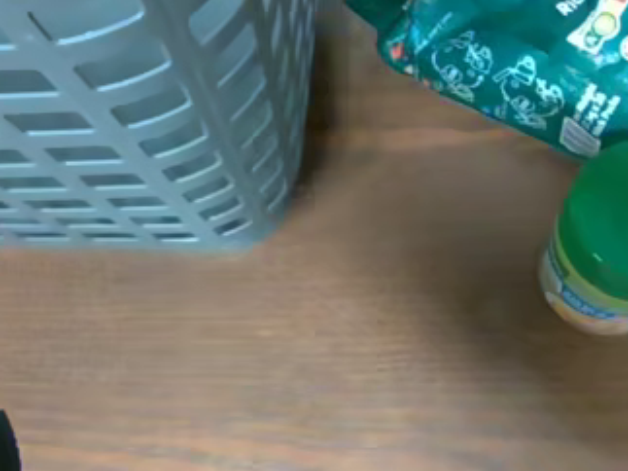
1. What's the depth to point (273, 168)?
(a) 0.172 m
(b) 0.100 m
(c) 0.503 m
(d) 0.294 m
(d) 0.294 m
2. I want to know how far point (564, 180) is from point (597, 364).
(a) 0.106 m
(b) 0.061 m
(a) 0.106 m
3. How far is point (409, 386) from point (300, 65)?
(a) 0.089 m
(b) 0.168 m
(b) 0.168 m
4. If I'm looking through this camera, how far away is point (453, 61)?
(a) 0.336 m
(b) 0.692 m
(a) 0.336 m
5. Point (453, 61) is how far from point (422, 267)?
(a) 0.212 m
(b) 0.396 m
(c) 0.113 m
(c) 0.113 m
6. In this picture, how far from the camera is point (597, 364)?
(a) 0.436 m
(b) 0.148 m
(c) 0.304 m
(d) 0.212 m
(c) 0.304 m
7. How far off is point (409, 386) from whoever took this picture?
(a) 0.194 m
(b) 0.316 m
(b) 0.316 m
